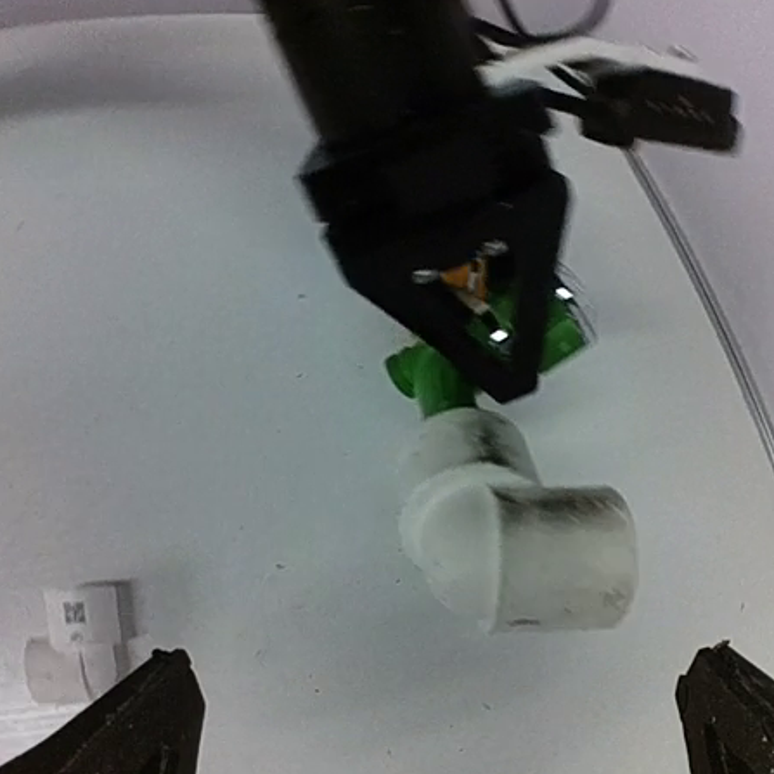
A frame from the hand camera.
Measure how far the white elbow fitting at (515,537) sits above or below the gripper's centerline in the wrist view. 0.002 m up
What's the distance between the gripper's fingertips and the green faucet at (438,380)? ~0.128 m
Looking at the image, is the white elbow fitting at (515,537) situated on the gripper's left or right? right
